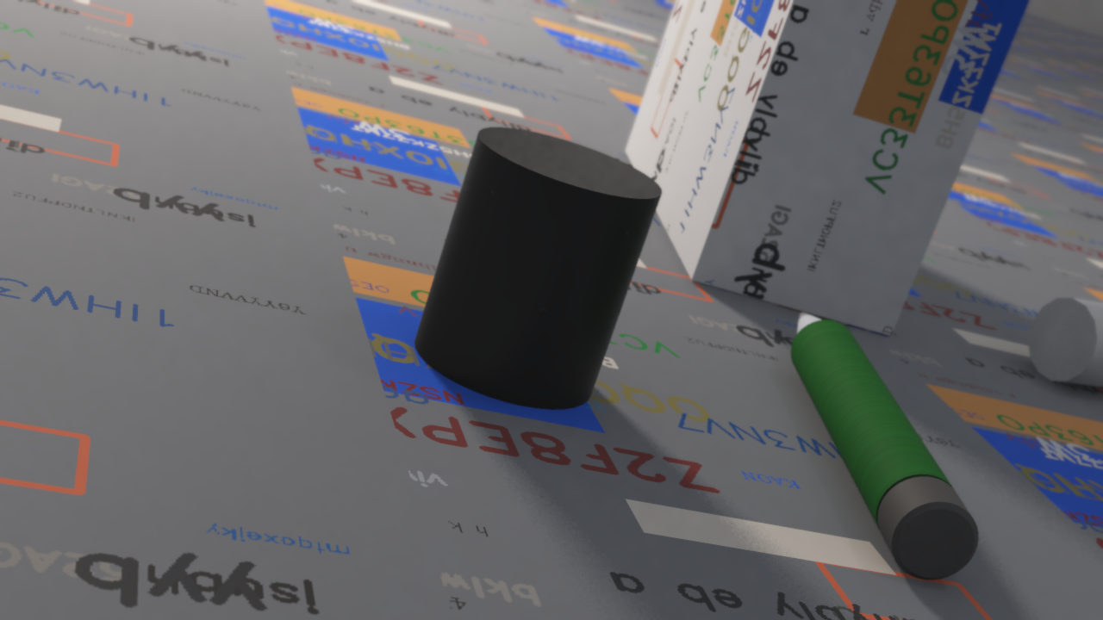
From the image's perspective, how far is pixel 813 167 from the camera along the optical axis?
1.352 feet

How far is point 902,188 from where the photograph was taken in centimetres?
41.6

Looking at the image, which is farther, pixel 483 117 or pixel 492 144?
pixel 483 117

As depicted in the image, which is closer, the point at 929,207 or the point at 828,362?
the point at 828,362

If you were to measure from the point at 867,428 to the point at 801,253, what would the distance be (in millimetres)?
120

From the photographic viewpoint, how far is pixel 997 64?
40.6 centimetres

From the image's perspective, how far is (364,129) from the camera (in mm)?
469

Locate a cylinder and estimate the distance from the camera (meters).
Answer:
(535,269), 0.287 meters

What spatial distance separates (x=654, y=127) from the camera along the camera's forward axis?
521 millimetres

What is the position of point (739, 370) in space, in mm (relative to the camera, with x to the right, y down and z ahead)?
(45, 15, 361)

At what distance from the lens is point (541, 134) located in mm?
316

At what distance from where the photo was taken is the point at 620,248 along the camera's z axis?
291 mm

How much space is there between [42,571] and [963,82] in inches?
11.57

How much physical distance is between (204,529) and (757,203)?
0.766 ft

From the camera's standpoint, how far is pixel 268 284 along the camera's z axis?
1.036ft

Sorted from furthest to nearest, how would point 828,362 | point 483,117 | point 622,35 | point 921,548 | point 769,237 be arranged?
point 622,35 > point 483,117 > point 769,237 > point 828,362 > point 921,548

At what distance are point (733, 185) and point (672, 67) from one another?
11.8cm

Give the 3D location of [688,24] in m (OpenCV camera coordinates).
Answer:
(0.047, -0.097, 0.511)
